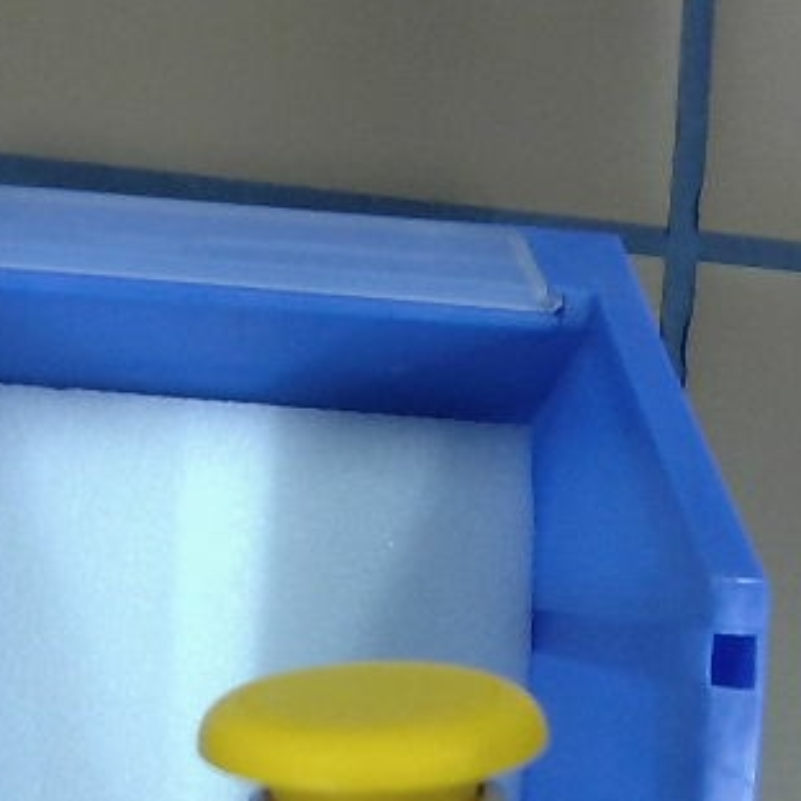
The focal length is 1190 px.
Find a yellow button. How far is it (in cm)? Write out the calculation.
Location: (368, 745)
Opposite edges: (201, 747), (542, 747)
Span in the image = 542 - 201 = 341 px
Real span ≈ 4.3 cm
Depth = focal length × real span / span in the image = 1190 × 4.3 / 341 = 15.0 cm
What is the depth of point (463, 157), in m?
0.367
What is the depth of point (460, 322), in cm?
29.9
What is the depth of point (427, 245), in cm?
31.2
